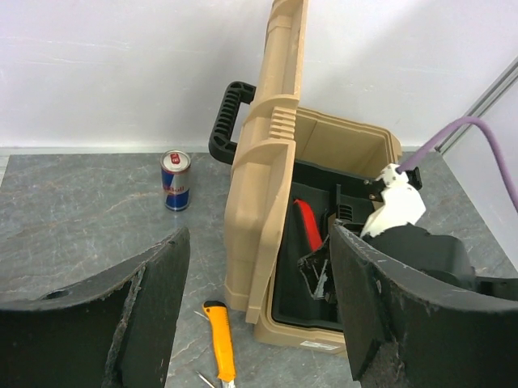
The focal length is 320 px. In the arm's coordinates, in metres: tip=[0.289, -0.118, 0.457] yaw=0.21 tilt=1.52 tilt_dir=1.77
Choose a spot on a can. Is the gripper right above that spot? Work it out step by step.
Can: pixel (175, 162)
Going straight down, the gripper lands at: (203, 376)
Gap right in the picture ~ -0.093 m
Gap up in the picture ~ 0.314 m
Picture right, in the arm's axes = (cos(yaw), sin(yaw)) = (cos(0.21), sin(0.21)) = (0.978, 0.208)
Picture up, in the arm's axes = (-sin(yaw), cos(yaw)) = (-0.208, 0.978)
Move = gap right * picture right + gap up * picture up = -0.093 * (0.978, 0.208) + 0.314 * (-0.208, 0.978) = (-0.156, 0.288) m
Goal = tip + move = (0.289, -0.118) + (-0.156, 0.288) = (0.133, 0.170) m
Distance to move = sqrt((-0.156)**2 + 0.288**2) = 0.328 m
Lined up (within 0.02 m)? 0.328 >= 0.02, so no
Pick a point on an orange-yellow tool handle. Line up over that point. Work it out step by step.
Orange-yellow tool handle: pixel (214, 309)
Going straight down, the gripper lands at: (203, 376)
Gap right in the picture ~ 0.007 m
Gap up in the picture ~ 0.100 m
Picture right, in the arm's axes = (cos(yaw), sin(yaw)) = (cos(0.21), sin(0.21)) = (0.978, 0.208)
Picture up, in the arm's axes = (-sin(yaw), cos(yaw)) = (-0.208, 0.978)
Move = gap right * picture right + gap up * picture up = 0.007 * (0.978, 0.208) + 0.100 * (-0.208, 0.978) = (-0.014, 0.099) m
Goal = tip + move = (0.289, -0.118) + (-0.014, 0.099) = (0.275, -0.019) m
Distance to move = sqrt((-0.014)**2 + 0.099**2) = 0.100 m
Lined up to begin with (within 0.02 m)? 0.100 >= 0.02, so no
